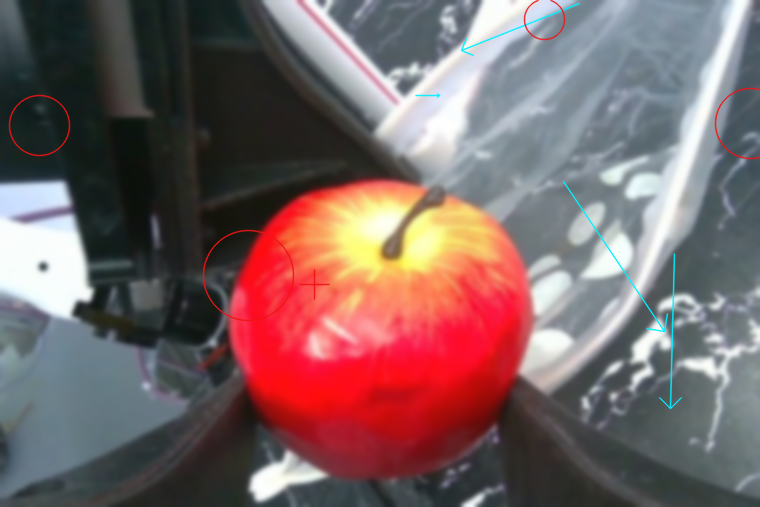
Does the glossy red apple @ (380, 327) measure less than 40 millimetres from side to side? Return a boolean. false
